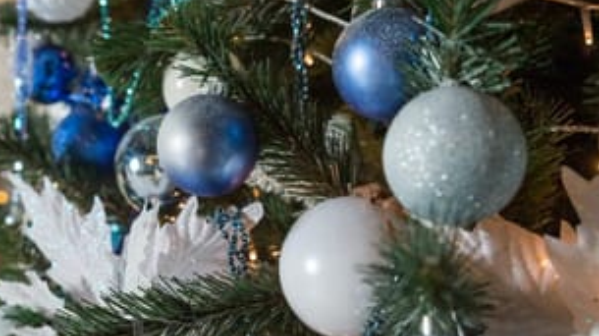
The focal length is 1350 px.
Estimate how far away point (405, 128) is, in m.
0.768
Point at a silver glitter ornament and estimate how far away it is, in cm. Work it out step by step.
Location: (454, 156)
Endpoints: (383, 158), (527, 156)
Apparent size = sqrt((527 - 383)^2 + (158 - 156)^2) = 144 px
Physical size: about 8.0 cm
Depth = focal length * physical size / apparent size = 1350 * 8.0 / 144 = 75.0 cm
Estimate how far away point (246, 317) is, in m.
0.936
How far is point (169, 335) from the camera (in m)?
0.915
